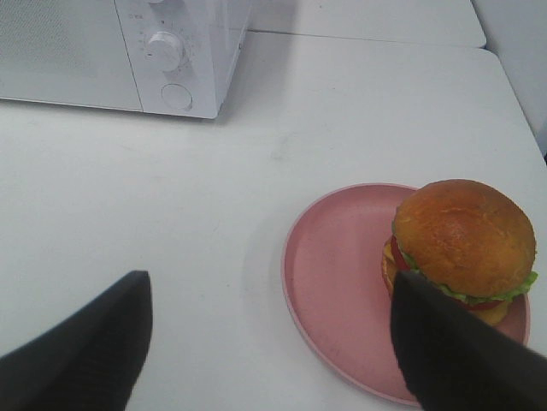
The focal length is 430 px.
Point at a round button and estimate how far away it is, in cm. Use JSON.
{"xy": [175, 94], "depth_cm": 50.1}
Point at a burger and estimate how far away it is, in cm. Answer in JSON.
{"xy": [460, 233], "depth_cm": 31.8}
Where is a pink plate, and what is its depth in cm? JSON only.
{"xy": [337, 297], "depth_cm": 38.2}
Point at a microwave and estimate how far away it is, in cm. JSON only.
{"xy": [147, 56], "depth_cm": 46.7}
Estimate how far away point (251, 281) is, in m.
0.40
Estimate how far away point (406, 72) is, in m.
0.63
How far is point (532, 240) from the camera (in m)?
0.32
